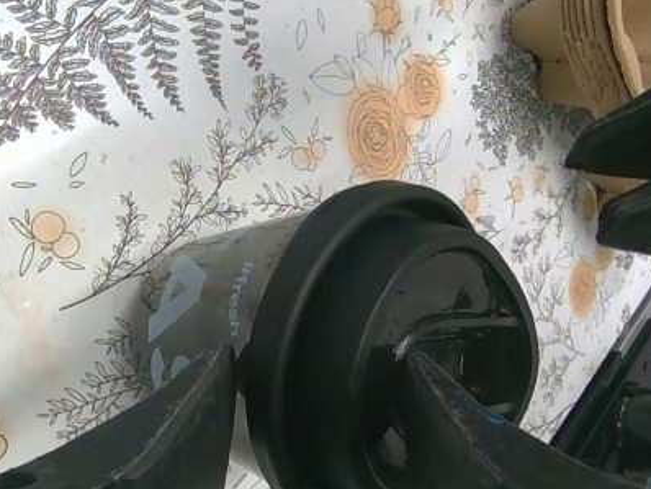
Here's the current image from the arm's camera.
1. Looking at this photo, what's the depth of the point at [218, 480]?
12.2 centimetres
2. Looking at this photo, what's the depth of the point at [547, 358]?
40.3 centimetres
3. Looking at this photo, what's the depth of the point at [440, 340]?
15.5 centimetres
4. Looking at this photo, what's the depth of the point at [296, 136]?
26.1 centimetres
